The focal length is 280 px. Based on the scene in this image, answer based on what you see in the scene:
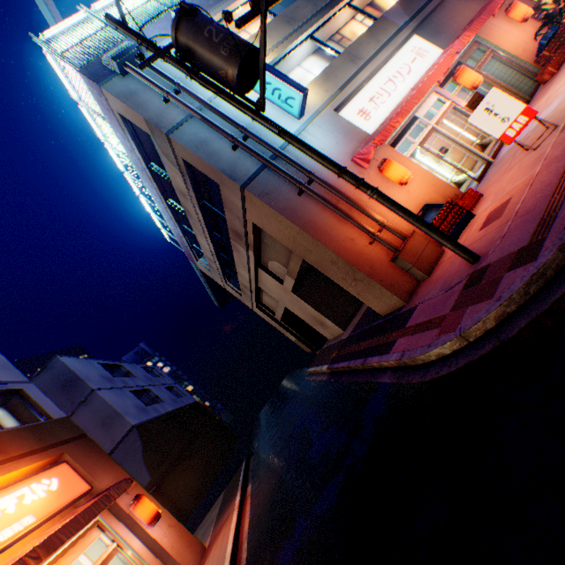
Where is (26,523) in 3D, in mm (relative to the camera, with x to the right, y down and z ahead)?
(-5569, 5242, 6156)

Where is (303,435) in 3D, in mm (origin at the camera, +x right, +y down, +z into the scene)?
(656, 4842, 8930)

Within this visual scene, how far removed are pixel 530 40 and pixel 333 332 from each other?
15.3 metres

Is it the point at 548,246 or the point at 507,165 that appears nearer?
the point at 548,246

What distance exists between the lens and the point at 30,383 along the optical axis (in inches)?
414

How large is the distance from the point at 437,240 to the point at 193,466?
76.8 feet

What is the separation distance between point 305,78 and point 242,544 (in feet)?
51.7

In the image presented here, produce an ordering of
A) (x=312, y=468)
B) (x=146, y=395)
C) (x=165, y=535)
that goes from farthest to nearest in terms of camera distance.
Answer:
(x=146, y=395)
(x=165, y=535)
(x=312, y=468)

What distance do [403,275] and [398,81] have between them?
8019 mm

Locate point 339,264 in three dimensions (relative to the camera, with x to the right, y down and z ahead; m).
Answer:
(1.67, -0.53, 8.29)

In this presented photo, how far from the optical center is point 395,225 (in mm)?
8414

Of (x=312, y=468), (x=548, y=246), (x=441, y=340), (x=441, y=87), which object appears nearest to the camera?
(x=548, y=246)

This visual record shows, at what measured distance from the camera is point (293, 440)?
379 inches

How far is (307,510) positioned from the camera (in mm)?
5309

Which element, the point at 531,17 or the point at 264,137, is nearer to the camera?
the point at 264,137

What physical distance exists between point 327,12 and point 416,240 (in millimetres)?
10442

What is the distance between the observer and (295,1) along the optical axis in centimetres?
1309

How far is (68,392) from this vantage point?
15289 millimetres

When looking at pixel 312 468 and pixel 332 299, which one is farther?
pixel 332 299

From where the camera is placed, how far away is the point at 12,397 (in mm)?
9836

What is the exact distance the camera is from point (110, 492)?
7.62m

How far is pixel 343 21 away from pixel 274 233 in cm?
1090

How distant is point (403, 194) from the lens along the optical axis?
880 centimetres
